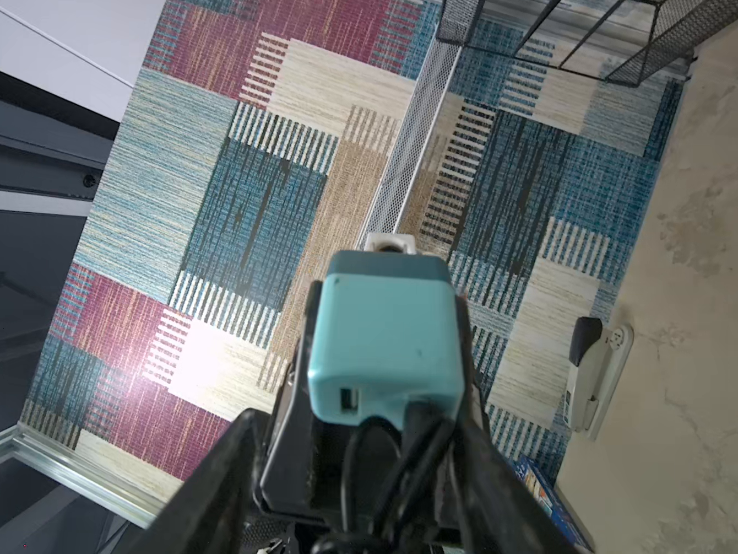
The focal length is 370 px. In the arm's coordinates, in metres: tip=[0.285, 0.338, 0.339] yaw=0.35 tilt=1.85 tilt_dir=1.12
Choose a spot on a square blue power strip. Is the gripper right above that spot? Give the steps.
Square blue power strip: pixel (385, 351)
Where the gripper would land: (354, 438)
Gap right in the image ≈ 0.021 m
Gap up in the image ≈ -0.010 m (as if seen from straight overhead; perspective puts the point's pixel above the landing spot)
Image right, in the arm's axes = (cos(yaw), sin(yaw)) = (cos(0.35), sin(0.35)) = (0.939, 0.343)
Image up, in the arm's axes = (-sin(yaw), cos(yaw)) = (-0.343, 0.939)
Move = gap right × image right + gap up × image up = 0.021 × (0.939, 0.343) + (-0.010) × (-0.343, 0.939) = (0.023, -0.002) m
Goal = tip + move = (0.285, 0.338) + (0.023, -0.002) = (0.308, 0.336) m
Distance to move = √(0.023² + (-0.002)²) = 0.023 m
Lined up (within 0.02 m)? 0.023 ≥ 0.02, so no
